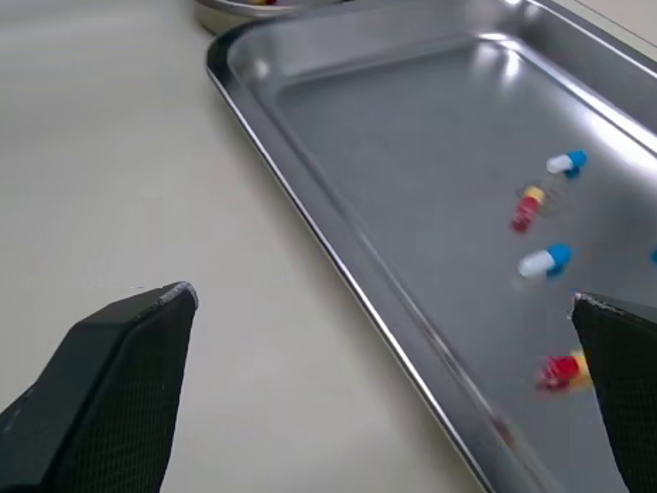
Question: Find the distance between the point at x=125, y=7 and the camera. Give it in mm. Reply in plain English.
Answer: Approximately 350 millimeters.

Question: Find the distance between the point at x=257, y=359 and the camera. Give it in mm. Reply in plain English.
Answer: Approximately 178 millimeters.

Question: Find the distance between the point at x=602, y=346 and the camera. Give it in mm. Reply in plain English.
Answer: Approximately 90 millimeters.

Question: Find the distance between the point at x=95, y=195 and the camera. Give it in mm. Reply in plain English.
Answer: Approximately 231 millimeters.

